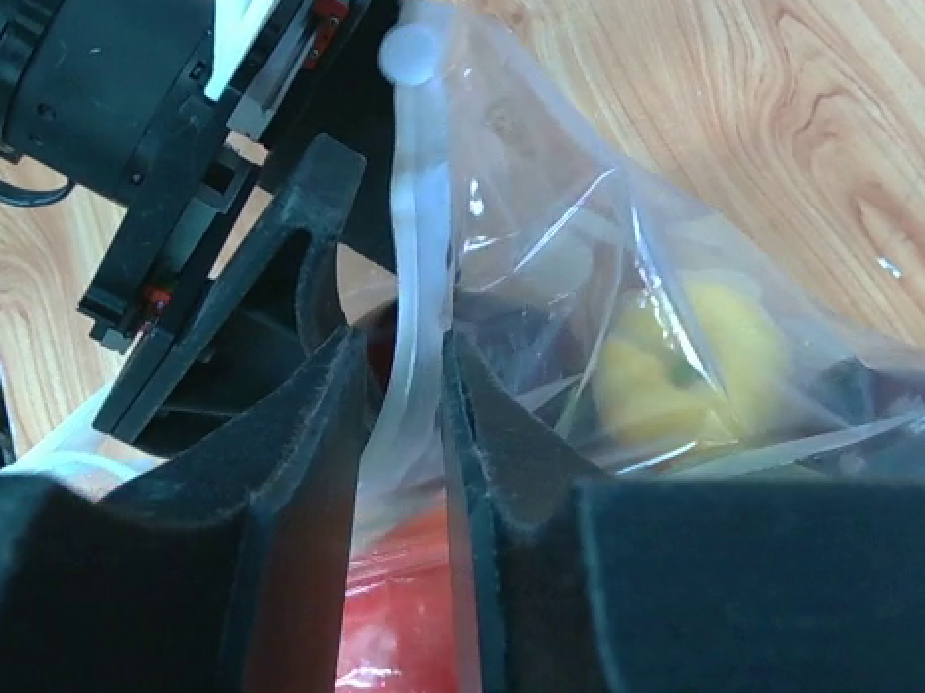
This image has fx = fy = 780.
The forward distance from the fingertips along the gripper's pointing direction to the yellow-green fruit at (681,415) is 3.8 centimeters.
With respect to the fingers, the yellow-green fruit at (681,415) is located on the right.
